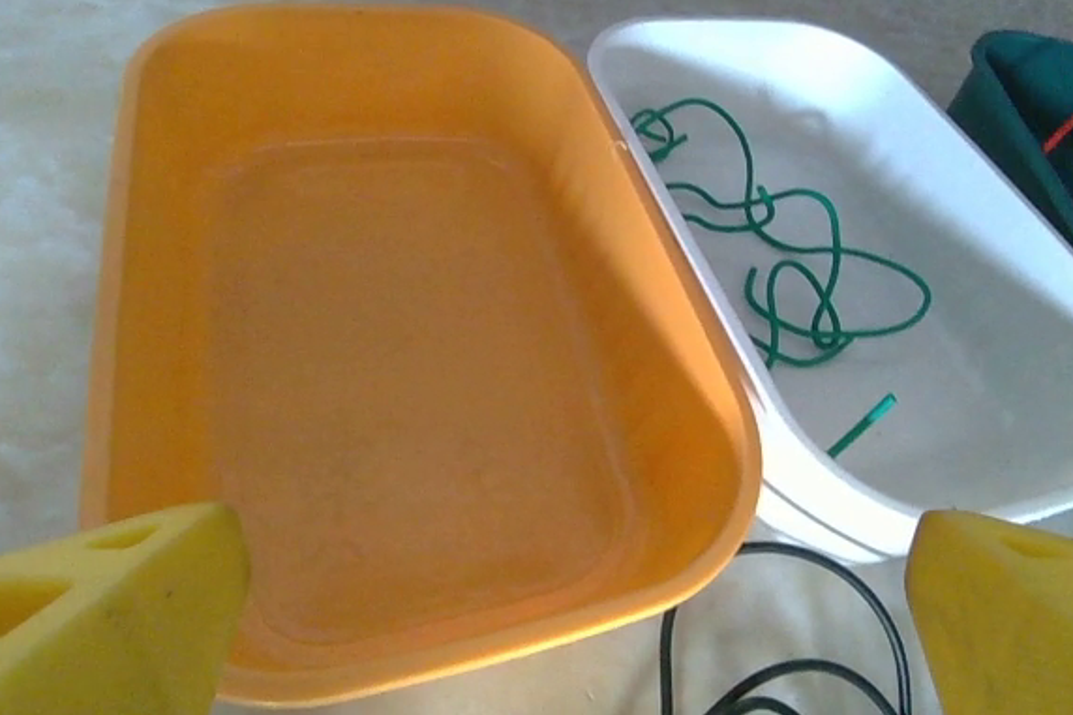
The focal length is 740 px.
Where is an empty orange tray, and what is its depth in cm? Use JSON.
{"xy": [162, 252], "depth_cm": 22.8}
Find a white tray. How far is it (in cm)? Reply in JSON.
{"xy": [1034, 440], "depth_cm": 29.2}
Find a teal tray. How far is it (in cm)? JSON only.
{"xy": [1006, 102], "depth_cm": 35.1}
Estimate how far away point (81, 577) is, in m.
0.072
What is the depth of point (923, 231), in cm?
34.1
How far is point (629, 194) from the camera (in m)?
0.254
